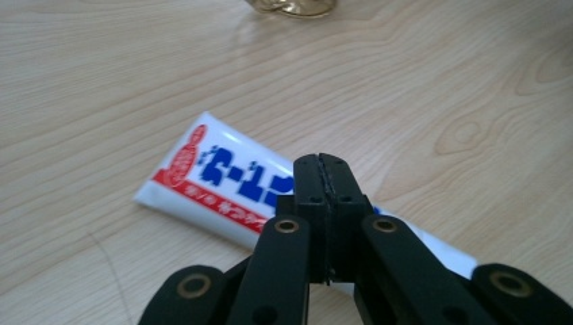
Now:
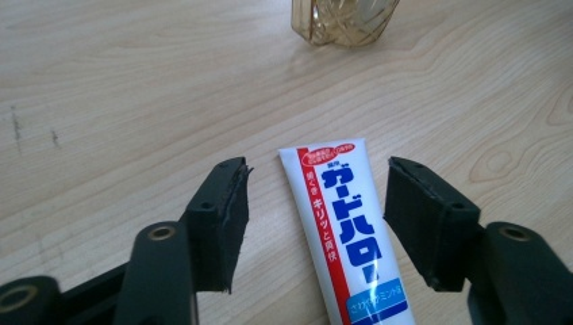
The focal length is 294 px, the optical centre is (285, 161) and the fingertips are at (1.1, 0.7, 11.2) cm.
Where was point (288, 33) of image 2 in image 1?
[235, 1]
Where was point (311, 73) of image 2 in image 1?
[258, 42]
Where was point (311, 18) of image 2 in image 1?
out of view
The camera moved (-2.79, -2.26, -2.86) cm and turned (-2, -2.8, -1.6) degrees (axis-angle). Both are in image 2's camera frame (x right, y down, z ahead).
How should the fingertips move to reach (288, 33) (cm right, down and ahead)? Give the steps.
Same point in image 1: (235, 1)
Lens distortion: small
Without the rotation = (235, 1) rotated by (2, 2.8, 1.6) degrees = (254, -13)
Disparity in y = -13 - 33 = -46 px
Pixels from centre = -13 - 161 = -174 px
Depth = (focal length * move down - pixels from centre * move ahead) / disparity = (294 * (-2.26) - (-174) * (-2.86)) / (-46) = (-664.44 - 497.64) / (-46) = -1162.08 / (-46) = 25.3 cm
Right of the camera = (x - centre x) * depth / focal length = (288 - 285) * 25.3 / 294 = 0.3 cm
Down from the camera = (y - centre y) * depth / focal length = (33 - 161) * 25.3 / 294 = -11.0 cm
From the fingertips = (right, down, depth) - fingertips = (0.3, -11.0, 25.3) - (1.1, 0.7, 11.2) = (-0.8, -11.7, 14.1) cm
Between the fingers? no
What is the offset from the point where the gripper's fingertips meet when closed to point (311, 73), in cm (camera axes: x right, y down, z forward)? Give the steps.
Same point in image 1: (258, 42)
Lens distortion: small
Without the rotation = (258, 42) rotated by (2, 2.8, 1.6) degrees = (276, 30)
Disparity in y = 30 - 73 = -43 px
Pixels from centre = 30 - 161 = -131 px
Depth = (focal length * move down - pixels from centre * move ahead) / disparity = (294 * (-2.26) - (-131) * (-2.86)) / (-43) = (-664.44 - 374.66) / (-43) = -1039.1 / (-43) = 24.2 cm
Right of the camera = (x - centre x) * depth / focal length = (311 - 285) * 24.2 / 294 = 2.1 cm
Down from the camera = (y - centre y) * depth / focal length = (73 - 161) * 24.2 / 294 = -7.2 cm
From the fingertips = (right, down, depth) - fingertips = (2.1, -7.2, 24.2) - (1.1, 0.7, 11.2) = (1.0, -7.9, 13.0) cm
Between the fingers? no
